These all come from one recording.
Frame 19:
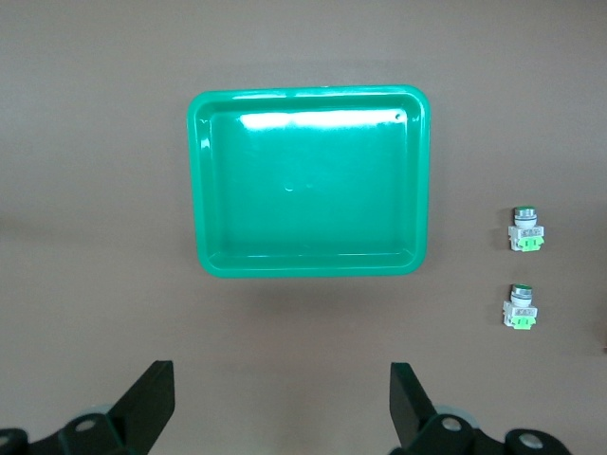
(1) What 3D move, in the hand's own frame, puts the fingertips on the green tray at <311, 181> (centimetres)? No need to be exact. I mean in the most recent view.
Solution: 2 to the right, 10 up, 39 forward
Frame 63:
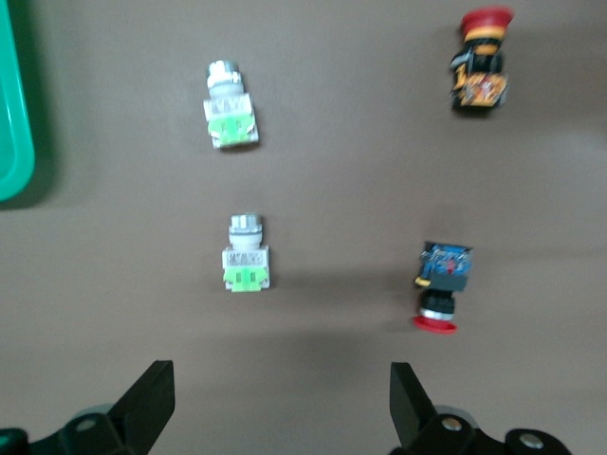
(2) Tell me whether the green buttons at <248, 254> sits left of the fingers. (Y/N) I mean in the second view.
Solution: Y
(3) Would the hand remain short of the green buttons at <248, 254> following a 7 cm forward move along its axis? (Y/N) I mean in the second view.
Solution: Y
